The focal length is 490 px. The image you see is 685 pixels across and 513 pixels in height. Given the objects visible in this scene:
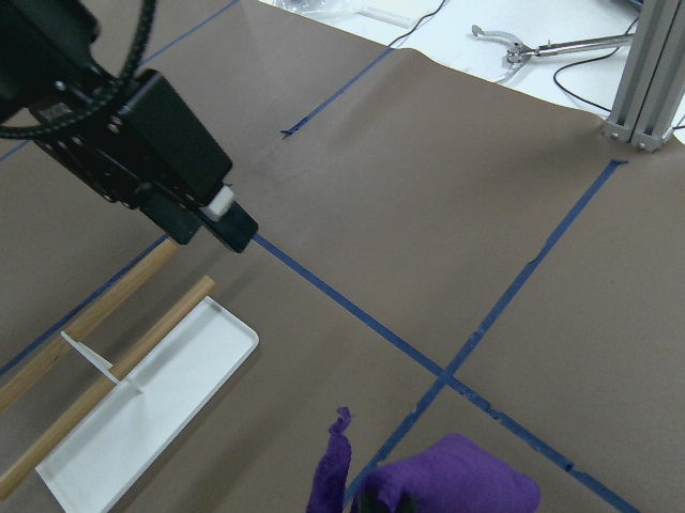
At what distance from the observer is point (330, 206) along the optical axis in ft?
2.108

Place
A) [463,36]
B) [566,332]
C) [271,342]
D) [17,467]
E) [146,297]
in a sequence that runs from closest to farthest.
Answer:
1. [17,467]
2. [566,332]
3. [271,342]
4. [146,297]
5. [463,36]

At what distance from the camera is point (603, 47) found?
865 mm

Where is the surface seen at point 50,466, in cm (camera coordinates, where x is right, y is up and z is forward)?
(-30.0, -21.7, 50.4)

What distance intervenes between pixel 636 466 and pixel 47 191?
84.0cm

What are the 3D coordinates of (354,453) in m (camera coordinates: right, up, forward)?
(0.010, -0.185, 0.459)

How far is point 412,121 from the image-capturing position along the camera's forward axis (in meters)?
0.706

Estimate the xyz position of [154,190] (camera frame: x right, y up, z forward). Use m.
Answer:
(-0.121, 0.041, 0.316)

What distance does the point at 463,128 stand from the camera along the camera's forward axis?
0.678 m

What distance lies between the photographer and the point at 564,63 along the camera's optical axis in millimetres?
873

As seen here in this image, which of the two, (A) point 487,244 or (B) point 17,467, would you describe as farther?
(A) point 487,244

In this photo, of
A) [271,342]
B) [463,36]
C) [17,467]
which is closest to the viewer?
[17,467]

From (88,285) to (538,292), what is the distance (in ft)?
1.801

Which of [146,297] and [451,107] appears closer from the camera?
[146,297]

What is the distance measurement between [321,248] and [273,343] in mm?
133

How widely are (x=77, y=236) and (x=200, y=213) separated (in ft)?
1.530

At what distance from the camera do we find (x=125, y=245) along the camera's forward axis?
0.672 m

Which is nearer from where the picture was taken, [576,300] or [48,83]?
[48,83]

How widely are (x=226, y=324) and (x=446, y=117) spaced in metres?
0.414

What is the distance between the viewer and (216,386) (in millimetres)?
523

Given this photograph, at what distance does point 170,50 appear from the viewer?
949 millimetres

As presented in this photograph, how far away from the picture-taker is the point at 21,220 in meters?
0.743

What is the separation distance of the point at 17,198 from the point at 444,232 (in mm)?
665
